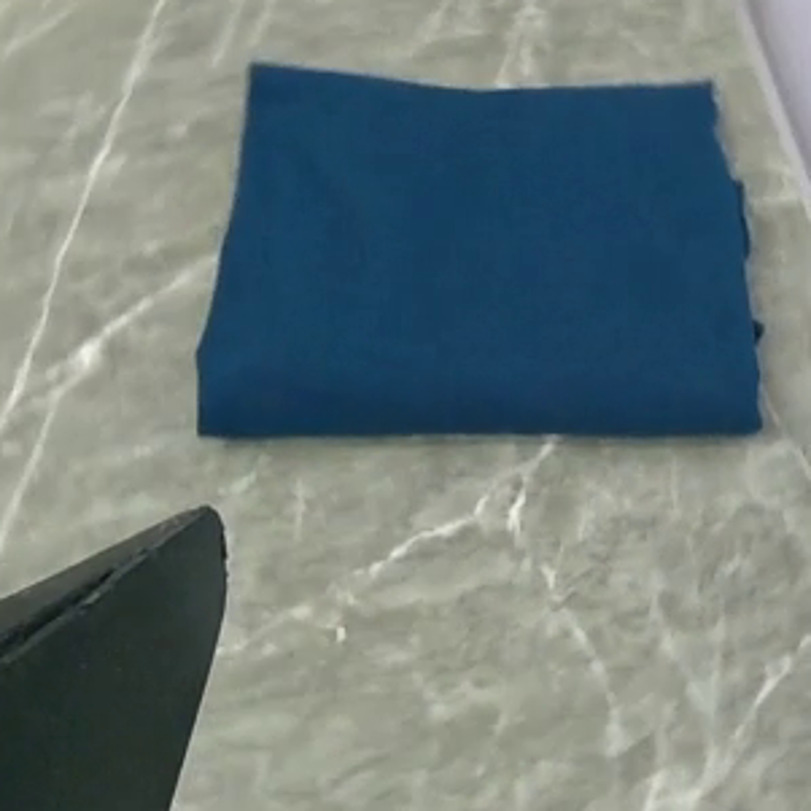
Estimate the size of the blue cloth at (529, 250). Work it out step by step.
Actual size ≈ 25.5 cm
Edges: (222, 250), (744, 250)
Apparent size = 744 - 222 = 522 px
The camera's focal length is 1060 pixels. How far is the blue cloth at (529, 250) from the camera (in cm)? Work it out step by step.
Depth = focal length × actual size / apparent size = 1060 × 25.5 / 522 = 51.8 cm
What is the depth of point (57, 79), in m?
0.576
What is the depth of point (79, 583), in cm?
11.3
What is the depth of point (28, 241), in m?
0.525
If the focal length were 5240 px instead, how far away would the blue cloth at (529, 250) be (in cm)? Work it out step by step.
Depth = focal length × actual size / apparent size = 5240 × 25.5 / 522 = 256.0 cm
